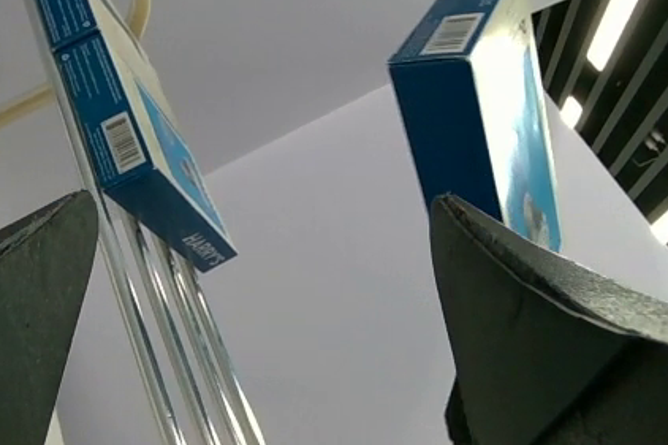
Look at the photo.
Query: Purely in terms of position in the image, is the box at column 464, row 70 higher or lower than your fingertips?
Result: Higher
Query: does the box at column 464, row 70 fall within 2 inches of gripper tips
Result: No
